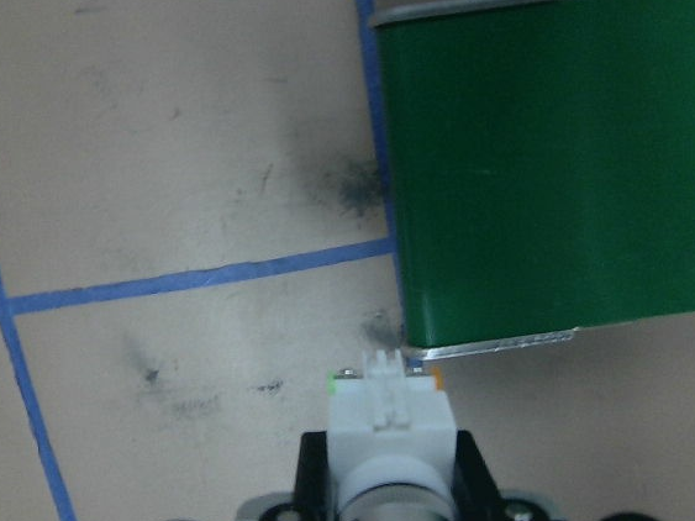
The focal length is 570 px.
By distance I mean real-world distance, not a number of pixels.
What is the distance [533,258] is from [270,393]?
7.25 inches

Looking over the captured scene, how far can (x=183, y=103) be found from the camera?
320 millimetres

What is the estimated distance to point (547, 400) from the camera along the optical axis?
0.366 m

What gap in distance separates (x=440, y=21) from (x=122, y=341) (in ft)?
0.843

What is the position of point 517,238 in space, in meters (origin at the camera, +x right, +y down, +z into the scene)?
(0.080, -0.010, 0.269)

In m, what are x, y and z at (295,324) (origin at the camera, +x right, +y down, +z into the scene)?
(-0.032, 0.039, 0.351)

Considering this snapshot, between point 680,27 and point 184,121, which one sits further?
point 184,121

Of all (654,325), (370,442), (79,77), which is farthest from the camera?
(654,325)

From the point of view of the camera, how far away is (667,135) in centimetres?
26.1

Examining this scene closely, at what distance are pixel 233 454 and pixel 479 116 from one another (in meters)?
0.258

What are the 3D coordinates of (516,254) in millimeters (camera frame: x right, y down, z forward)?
(80, -3, 270)

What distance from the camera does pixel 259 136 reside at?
1.065 feet

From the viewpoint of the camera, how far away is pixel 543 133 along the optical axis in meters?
0.260

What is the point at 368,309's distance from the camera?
0.350 meters

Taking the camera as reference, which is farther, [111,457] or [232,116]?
[111,457]

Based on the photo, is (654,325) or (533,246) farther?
(654,325)

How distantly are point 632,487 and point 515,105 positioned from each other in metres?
0.279

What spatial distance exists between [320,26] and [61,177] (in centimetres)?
17.1

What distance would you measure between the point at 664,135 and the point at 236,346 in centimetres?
25.8

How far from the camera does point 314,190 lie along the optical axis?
33.2 centimetres

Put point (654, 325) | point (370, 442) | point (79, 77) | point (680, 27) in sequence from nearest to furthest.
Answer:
point (370, 442) → point (680, 27) → point (79, 77) → point (654, 325)

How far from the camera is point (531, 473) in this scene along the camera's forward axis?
1.241 feet

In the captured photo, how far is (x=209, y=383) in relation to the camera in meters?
0.358
